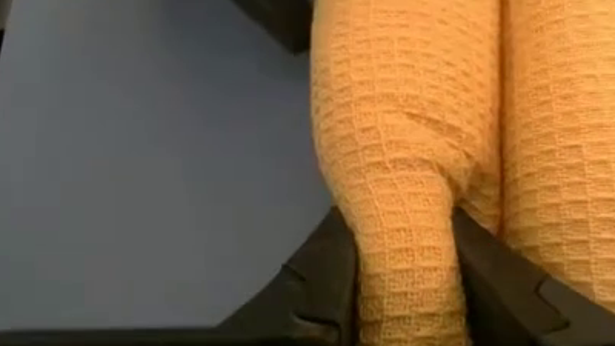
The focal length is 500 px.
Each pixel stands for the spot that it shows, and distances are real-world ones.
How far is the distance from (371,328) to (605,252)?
0.143ft

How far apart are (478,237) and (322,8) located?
0.186 ft

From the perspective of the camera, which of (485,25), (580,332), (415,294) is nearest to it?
(580,332)

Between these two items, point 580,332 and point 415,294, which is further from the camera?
point 415,294

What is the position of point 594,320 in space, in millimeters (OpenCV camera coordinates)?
(35, 18, 59)

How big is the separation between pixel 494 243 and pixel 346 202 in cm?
2.7

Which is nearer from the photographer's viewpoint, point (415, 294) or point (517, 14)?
point (415, 294)

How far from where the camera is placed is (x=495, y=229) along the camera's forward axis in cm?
10.0

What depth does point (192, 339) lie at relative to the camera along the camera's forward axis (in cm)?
3.6

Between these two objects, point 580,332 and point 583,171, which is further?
point 583,171

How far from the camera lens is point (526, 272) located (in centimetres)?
7.3

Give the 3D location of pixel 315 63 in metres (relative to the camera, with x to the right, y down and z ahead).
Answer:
(0.002, -0.022, 0.099)

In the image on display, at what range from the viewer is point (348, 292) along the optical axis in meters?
0.070

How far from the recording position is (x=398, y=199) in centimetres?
8.5

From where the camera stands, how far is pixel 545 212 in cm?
9.1

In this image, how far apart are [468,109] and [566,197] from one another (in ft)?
0.080

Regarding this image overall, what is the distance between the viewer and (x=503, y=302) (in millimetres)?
66

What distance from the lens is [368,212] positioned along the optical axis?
0.085 metres

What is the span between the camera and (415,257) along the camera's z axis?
81mm

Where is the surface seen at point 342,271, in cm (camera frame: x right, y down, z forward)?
(0.5, 1.4, 7.5)

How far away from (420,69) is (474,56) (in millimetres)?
14

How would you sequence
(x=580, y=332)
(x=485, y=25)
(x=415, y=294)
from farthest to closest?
(x=485, y=25)
(x=415, y=294)
(x=580, y=332)
